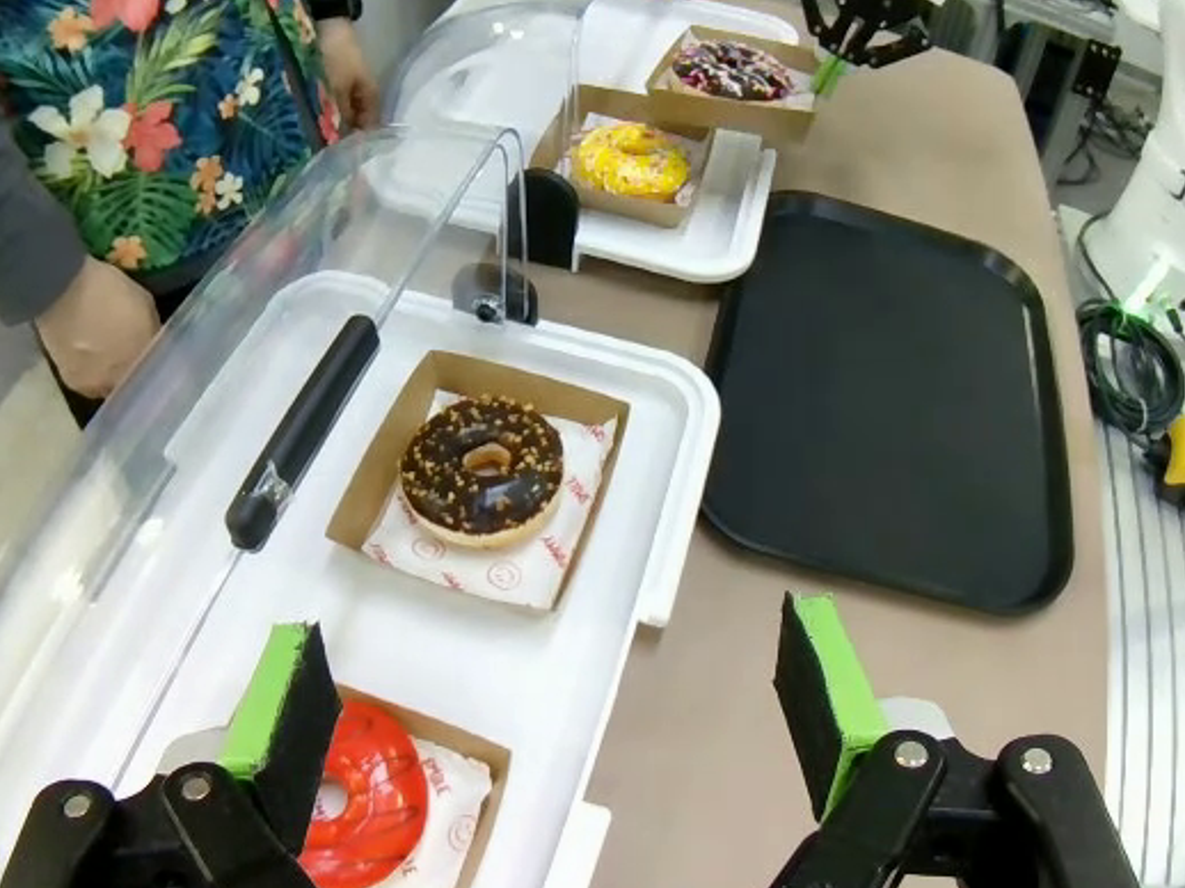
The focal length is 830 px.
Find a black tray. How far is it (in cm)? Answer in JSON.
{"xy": [891, 447], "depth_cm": 50.7}
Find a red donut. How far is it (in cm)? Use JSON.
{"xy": [358, 847], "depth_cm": 33.0}
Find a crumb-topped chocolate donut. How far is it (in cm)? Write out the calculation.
Location: (486, 461)
Opposite edges: (401, 471), (561, 471)
Size in pixels = 561 - 401 = 160 px
True size ≈ 9.1 cm
Depth = focal length × true size / size in pixels = 830 × 9.1 / 160 = 47.2 cm
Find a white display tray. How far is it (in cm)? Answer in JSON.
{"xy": [133, 671], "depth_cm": 40.6}
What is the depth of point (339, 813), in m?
0.338
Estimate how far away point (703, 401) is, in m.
0.505
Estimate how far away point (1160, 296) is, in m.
0.729
